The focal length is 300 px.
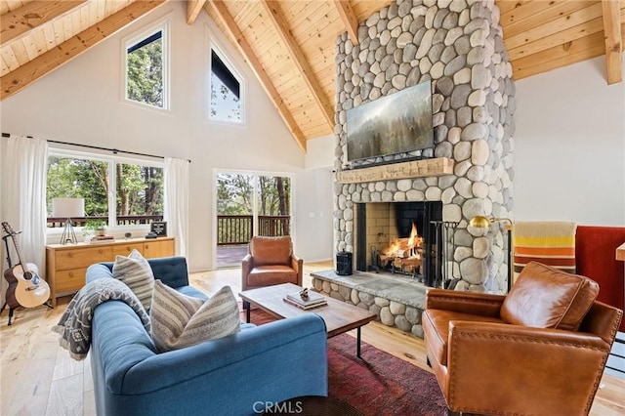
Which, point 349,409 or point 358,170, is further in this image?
point 358,170

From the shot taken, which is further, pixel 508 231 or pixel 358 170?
pixel 358 170

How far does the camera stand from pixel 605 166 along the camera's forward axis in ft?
9.25

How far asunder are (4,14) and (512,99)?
4.90 metres

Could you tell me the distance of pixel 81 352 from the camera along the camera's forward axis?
1542 mm

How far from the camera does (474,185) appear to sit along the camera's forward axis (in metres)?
2.85

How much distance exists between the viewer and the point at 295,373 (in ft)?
4.22

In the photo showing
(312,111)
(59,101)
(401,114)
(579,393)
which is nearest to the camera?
(579,393)

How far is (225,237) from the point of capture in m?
6.68

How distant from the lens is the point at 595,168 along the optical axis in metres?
2.88

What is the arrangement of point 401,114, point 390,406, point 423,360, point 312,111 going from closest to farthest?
point 390,406
point 423,360
point 401,114
point 312,111

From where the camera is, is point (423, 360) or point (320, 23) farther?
point (320, 23)

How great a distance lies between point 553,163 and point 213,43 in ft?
18.8

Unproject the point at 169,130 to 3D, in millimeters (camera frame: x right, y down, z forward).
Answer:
(-2457, -1333, 5180)

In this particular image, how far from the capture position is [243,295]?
281 cm

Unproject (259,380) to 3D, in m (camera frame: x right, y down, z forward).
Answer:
(-0.20, 0.66, 1.16)

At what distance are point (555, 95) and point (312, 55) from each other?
333cm

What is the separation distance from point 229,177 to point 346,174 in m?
2.88

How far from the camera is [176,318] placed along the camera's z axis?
1249 millimetres

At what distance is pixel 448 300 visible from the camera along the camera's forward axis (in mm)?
2166

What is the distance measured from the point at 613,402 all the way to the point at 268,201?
18.2 ft

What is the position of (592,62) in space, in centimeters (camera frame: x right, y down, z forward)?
(267, -138, 287)

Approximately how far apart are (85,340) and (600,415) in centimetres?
292
